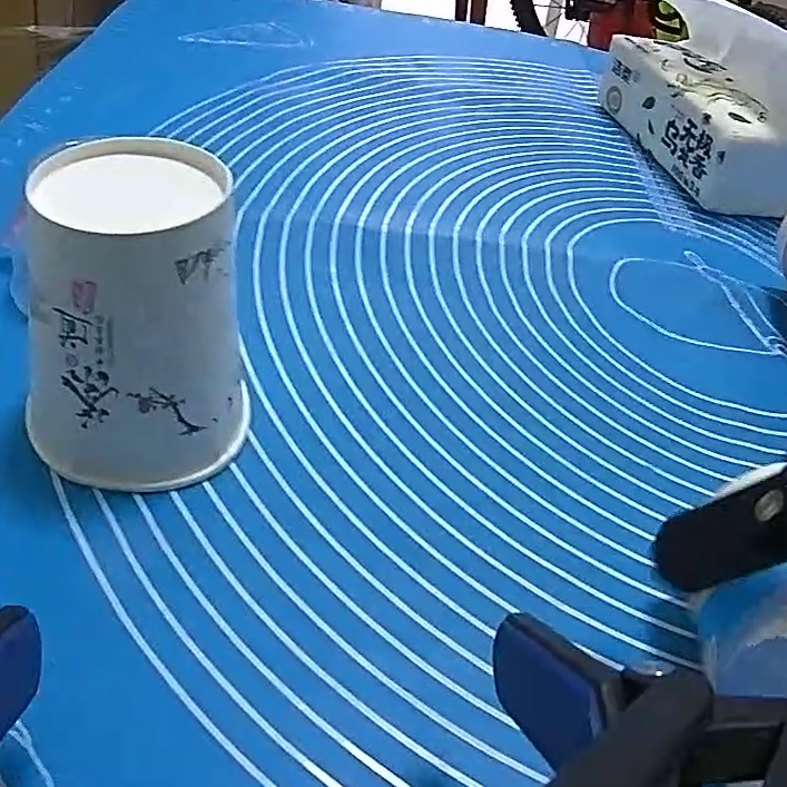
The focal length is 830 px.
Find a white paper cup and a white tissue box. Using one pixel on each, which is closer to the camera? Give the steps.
White paper cup: pixel (137, 377), depth ≈ 20.1 cm
White tissue box: pixel (700, 126), depth ≈ 35.9 cm
Comparison: 20.1 < 35.9
Closer to the camera: white paper cup
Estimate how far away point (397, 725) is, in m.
0.180
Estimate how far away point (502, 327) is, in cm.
28.7
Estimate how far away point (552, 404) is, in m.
0.260
